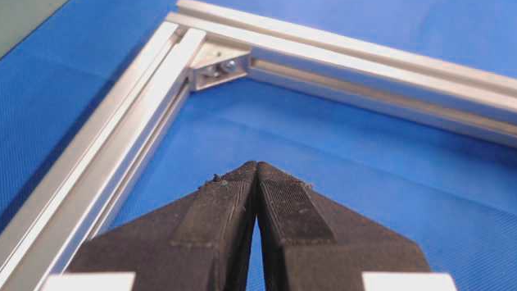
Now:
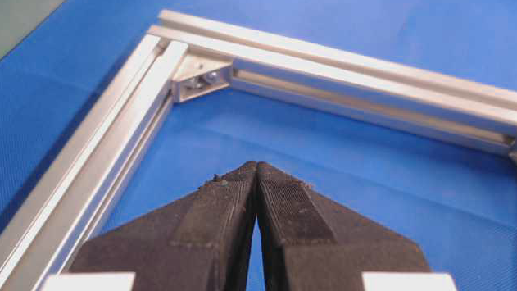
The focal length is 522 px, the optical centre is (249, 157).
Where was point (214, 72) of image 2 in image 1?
[231, 61]
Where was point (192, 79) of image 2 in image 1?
[210, 68]
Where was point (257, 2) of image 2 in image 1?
out of view
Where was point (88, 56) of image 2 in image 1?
[103, 44]
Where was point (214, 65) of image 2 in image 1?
[232, 54]
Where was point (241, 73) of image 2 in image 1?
[259, 62]
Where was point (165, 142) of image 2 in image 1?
[181, 130]
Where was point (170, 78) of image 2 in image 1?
[188, 65]
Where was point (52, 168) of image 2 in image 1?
[67, 154]
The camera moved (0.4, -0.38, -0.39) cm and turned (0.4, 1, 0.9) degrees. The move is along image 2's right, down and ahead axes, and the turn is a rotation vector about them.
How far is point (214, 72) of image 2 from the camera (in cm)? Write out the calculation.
Match in image 1: (231, 61)
Lens distortion: small
Corrected for the turn = (231, 61) rotated by (-0.4, -1, -0.9) degrees = (220, 65)
Shift in y = 65 - 72 = -7 px, too small to triangulate
Estimated depth ≈ 32.8 cm
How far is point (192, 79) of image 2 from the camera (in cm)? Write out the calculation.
Match in image 1: (210, 68)
Lens distortion: small
Corrected for the turn = (210, 68) rotated by (-0.4, -1, -0.9) degrees = (200, 72)
Shift in x = 200 - 192 = 8 px, too small to triangulate
Estimated depth ≈ 32.4 cm
